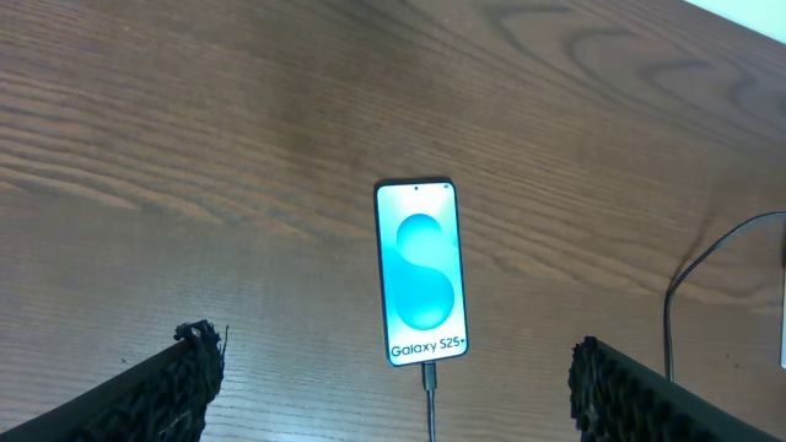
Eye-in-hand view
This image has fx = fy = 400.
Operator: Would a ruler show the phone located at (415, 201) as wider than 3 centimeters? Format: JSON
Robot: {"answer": true}
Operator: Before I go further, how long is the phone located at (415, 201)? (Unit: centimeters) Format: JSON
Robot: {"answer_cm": 16.2}
